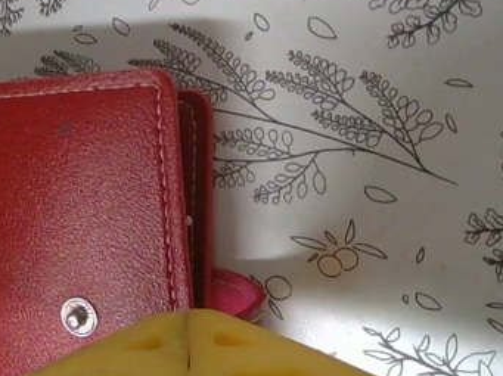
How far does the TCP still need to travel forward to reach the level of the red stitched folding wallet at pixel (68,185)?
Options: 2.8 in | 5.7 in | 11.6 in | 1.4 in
1.4 in
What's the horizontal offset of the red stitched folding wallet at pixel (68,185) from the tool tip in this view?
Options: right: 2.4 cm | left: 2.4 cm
left: 2.4 cm
